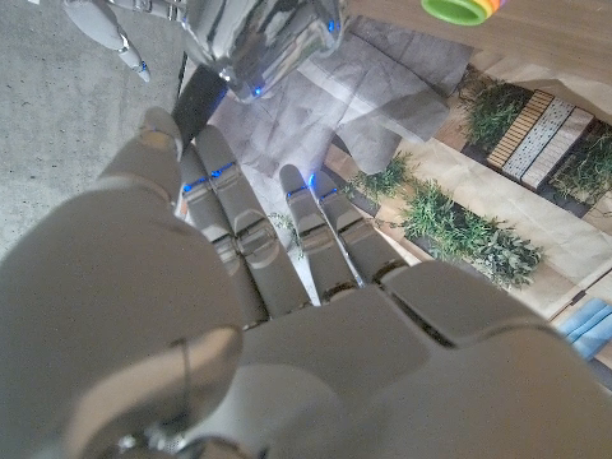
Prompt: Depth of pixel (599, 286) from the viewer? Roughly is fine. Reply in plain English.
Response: Estimated at 0.48 m.

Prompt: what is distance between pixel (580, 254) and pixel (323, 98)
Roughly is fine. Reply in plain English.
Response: Just about 0.55 m.

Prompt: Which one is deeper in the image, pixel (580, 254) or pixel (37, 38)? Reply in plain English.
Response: My answer is pixel (37, 38).

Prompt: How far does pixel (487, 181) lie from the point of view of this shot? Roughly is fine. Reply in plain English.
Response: Looks like 0.54 m.

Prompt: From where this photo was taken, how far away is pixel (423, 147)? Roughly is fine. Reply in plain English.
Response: 0.58 m.

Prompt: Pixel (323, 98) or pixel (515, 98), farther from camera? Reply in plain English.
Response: It would be pixel (323, 98).

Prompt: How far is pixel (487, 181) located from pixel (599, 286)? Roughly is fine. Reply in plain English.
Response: Roughly 0.22 m.

